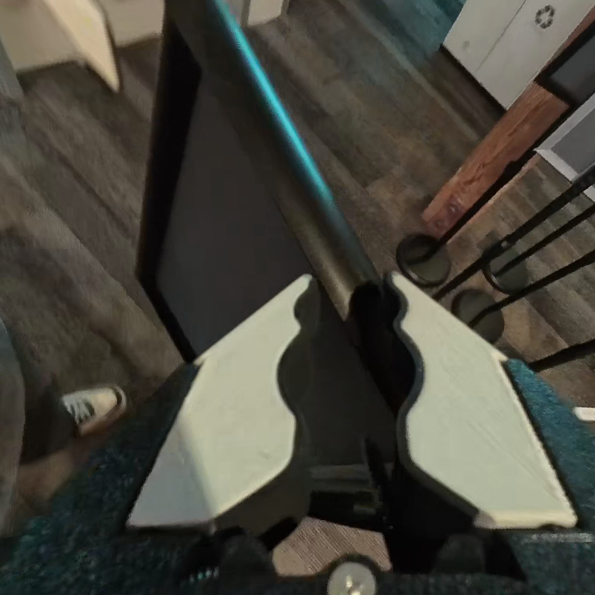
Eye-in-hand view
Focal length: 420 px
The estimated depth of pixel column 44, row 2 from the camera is 188 millimeters.
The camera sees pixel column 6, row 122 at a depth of 1546 millimeters.
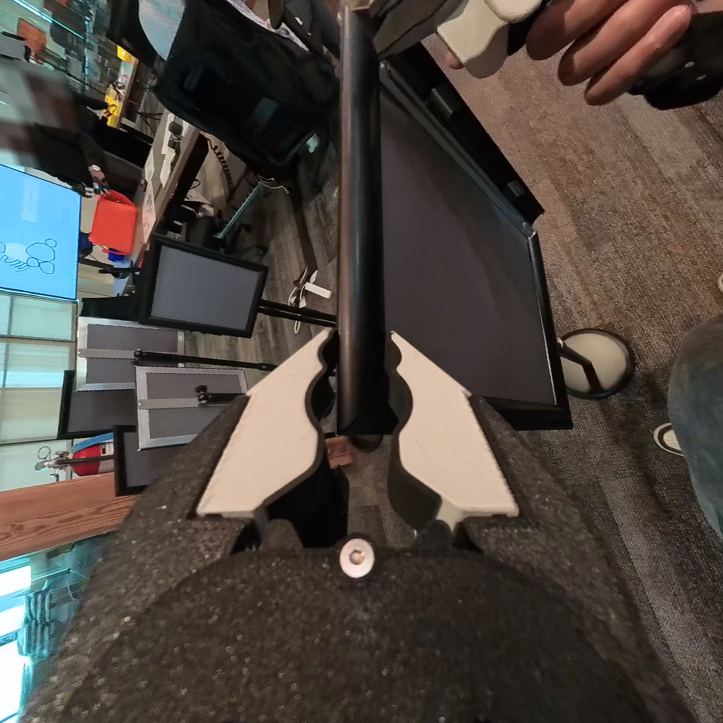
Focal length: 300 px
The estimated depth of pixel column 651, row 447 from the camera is 941 millimeters.
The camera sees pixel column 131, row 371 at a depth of 1049 millimeters.
